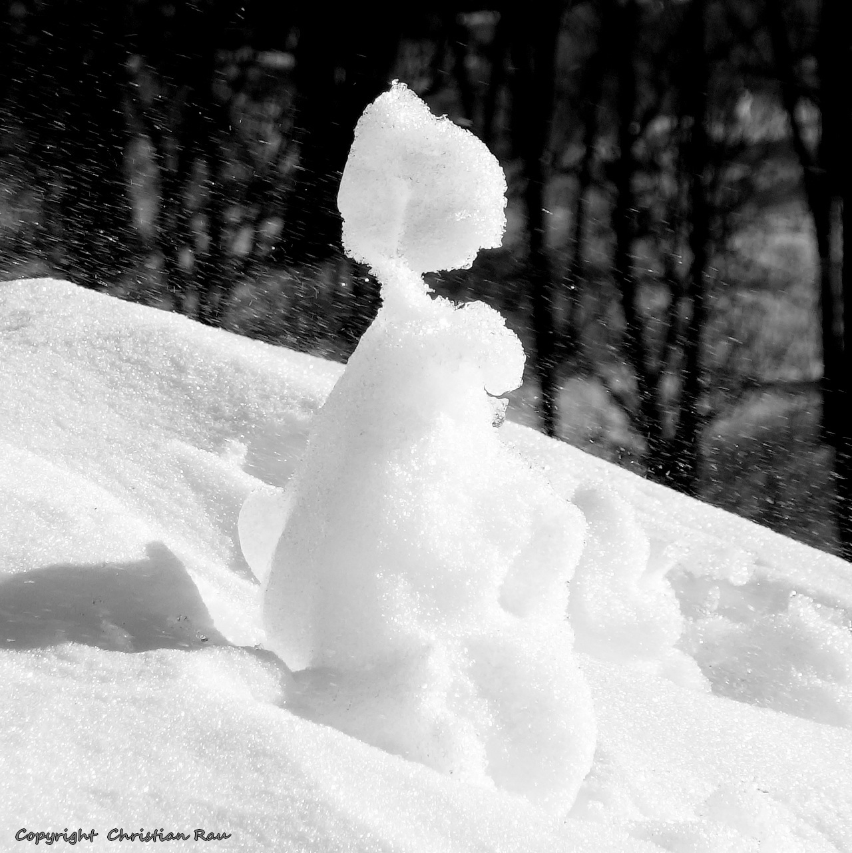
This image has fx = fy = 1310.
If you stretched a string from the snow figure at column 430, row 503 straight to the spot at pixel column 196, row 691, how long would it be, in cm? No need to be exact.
Around 20 cm
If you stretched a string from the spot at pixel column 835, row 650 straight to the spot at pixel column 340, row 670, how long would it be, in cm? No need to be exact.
Around 42 cm
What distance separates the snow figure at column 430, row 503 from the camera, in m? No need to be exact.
Around 0.89 m
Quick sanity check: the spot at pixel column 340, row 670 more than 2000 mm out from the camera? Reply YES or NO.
NO
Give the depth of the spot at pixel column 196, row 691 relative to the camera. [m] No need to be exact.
Around 0.85 m
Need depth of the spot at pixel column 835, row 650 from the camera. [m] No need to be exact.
Around 1.05 m
